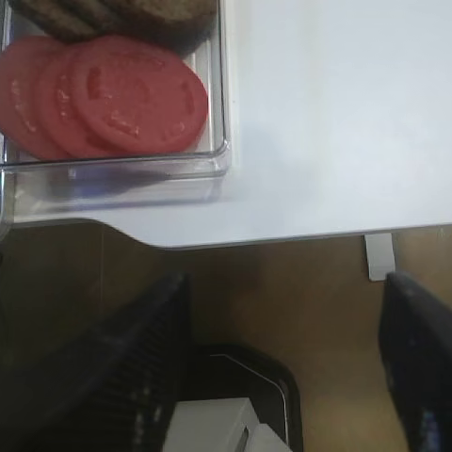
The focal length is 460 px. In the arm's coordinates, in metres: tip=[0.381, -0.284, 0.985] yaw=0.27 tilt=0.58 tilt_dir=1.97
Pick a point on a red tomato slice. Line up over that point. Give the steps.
Red tomato slice: pixel (137, 96)
Going straight down, the gripper lands at: (317, 301)
Offset right in the image ≈ -0.100 m
Offset up in the image ≈ 0.121 m
Image right, in the arm's axes = (cos(yaw), sin(yaw)) = (cos(0.27), sin(0.27)) = (0.964, 0.267)
Image up, in the arm's axes = (-sin(yaw), cos(yaw)) = (-0.267, 0.964)
Move = offset right · image right + offset up · image up = -0.100 · (0.964, 0.267) + 0.121 · (-0.267, 0.964) = (-0.129, 0.090) m
New position = tip + move = (0.381, -0.284) + (-0.129, 0.090) = (0.252, -0.194) m
Distance to move = √((-0.129)² + 0.090²) = 0.157 m
Lined up already (within 0.02 m)? 0.157 ≥ 0.02, so no
